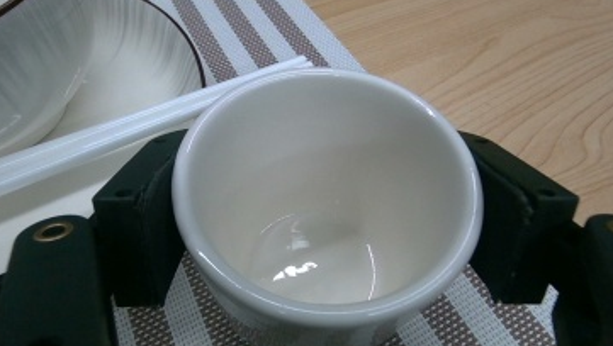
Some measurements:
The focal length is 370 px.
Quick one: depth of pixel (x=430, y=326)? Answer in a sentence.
Pixel (x=430, y=326) has a depth from the camera of 128 millimetres.

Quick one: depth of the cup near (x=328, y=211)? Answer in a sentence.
The cup near (x=328, y=211) has a depth from the camera of 131 millimetres.

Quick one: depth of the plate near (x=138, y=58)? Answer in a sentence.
The plate near (x=138, y=58) has a depth from the camera of 174 millimetres.

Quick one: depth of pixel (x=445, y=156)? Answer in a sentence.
Pixel (x=445, y=156) has a depth from the camera of 90 millimetres.

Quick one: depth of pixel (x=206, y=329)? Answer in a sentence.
Pixel (x=206, y=329) has a depth from the camera of 125 millimetres.

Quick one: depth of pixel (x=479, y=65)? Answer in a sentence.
Pixel (x=479, y=65) has a depth from the camera of 201 millimetres.

